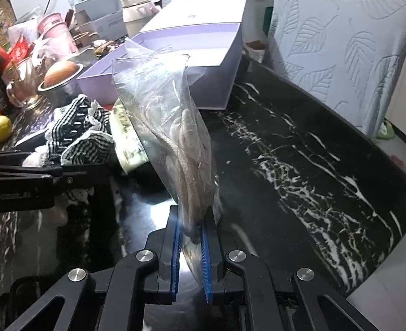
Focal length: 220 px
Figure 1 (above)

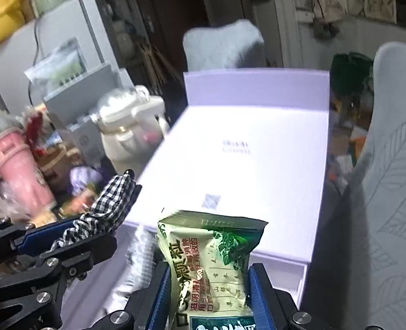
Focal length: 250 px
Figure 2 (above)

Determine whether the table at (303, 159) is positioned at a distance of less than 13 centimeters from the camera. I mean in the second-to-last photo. no
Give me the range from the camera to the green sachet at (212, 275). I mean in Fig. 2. approx. 10.3 centimeters
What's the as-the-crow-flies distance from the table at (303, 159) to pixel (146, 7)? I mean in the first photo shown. approx. 54.2 centimeters
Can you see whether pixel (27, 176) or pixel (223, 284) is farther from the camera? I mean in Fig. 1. pixel (27, 176)
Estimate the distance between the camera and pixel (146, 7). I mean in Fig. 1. approx. 46.1 centimeters
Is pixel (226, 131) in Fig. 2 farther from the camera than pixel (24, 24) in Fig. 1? no
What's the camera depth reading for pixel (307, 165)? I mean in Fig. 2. approx. 26.1 centimeters
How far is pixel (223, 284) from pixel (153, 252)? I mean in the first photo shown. approx. 2.9 centimeters
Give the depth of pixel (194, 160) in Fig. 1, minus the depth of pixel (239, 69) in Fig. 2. -25.7 centimeters
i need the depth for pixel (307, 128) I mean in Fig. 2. approx. 30.3 centimeters
